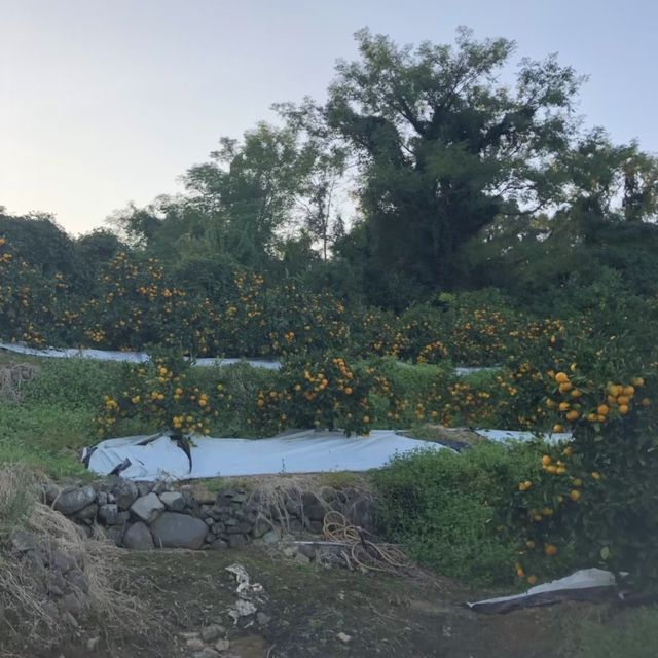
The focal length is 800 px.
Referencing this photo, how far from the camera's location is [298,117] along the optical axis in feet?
85.4

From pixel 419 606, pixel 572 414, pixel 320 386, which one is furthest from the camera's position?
pixel 320 386

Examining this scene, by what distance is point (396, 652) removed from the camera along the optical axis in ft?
15.1

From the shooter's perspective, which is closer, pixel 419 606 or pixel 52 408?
pixel 419 606

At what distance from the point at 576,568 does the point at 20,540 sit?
3.25m

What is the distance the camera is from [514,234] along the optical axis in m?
22.5

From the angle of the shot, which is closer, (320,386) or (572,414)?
(572,414)

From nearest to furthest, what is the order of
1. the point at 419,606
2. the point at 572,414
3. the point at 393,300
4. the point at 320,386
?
the point at 572,414, the point at 419,606, the point at 320,386, the point at 393,300

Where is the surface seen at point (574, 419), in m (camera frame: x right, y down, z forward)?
(1.33, 0.49, 4.32)

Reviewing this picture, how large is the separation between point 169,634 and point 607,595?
8.15ft

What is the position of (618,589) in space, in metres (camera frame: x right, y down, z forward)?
(1.61, 1.45, 4.43)

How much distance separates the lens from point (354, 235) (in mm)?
24391

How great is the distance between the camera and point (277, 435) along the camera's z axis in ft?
26.1

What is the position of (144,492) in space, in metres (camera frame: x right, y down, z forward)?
(-1.40, 1.24, 6.04)

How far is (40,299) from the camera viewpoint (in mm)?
11102

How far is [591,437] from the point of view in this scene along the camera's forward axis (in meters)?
4.33

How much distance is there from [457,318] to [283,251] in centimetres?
1211

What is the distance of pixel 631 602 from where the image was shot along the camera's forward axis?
4305 mm

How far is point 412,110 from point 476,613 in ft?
65.3

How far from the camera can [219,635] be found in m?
4.70

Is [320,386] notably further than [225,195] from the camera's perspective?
No

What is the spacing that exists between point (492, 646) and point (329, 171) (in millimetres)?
23438

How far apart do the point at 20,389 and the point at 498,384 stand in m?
5.47
